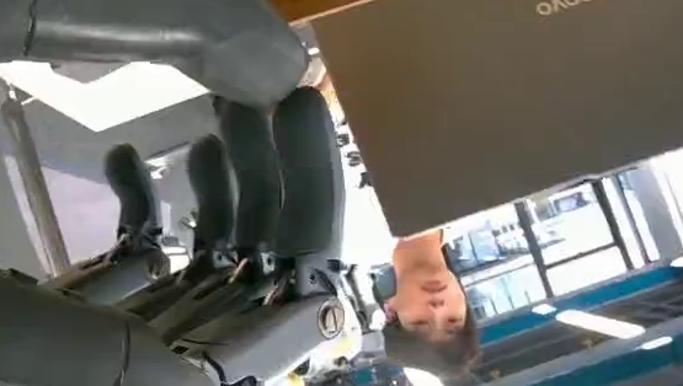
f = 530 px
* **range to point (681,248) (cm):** 599.4
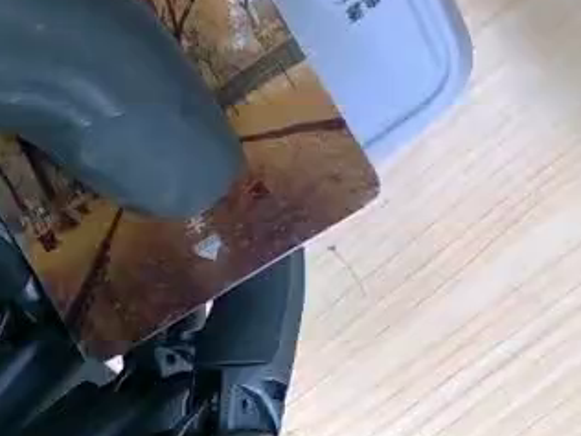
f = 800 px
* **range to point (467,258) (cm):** 21.2
